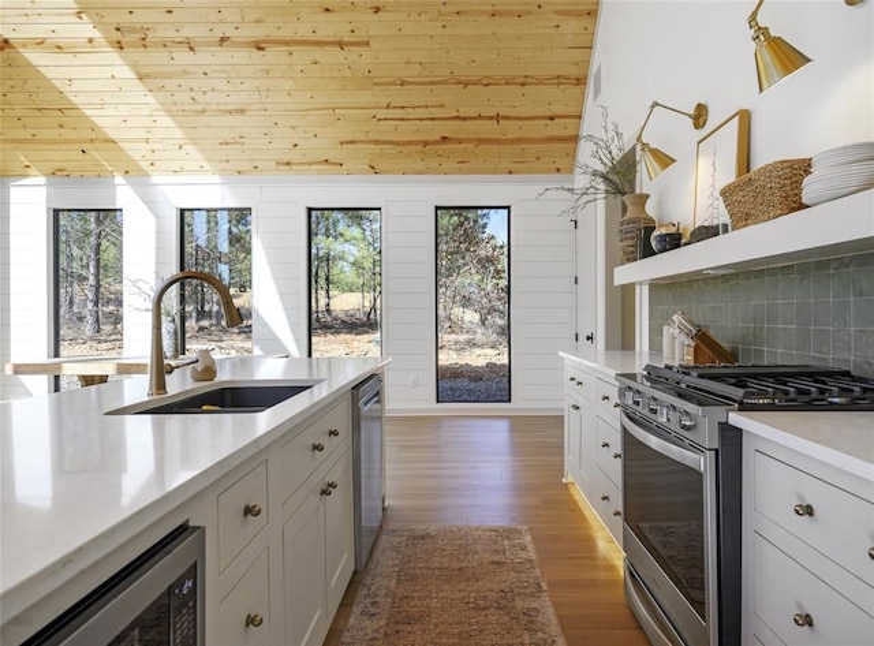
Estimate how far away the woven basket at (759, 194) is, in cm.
153.8
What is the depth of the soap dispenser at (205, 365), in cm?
197.7
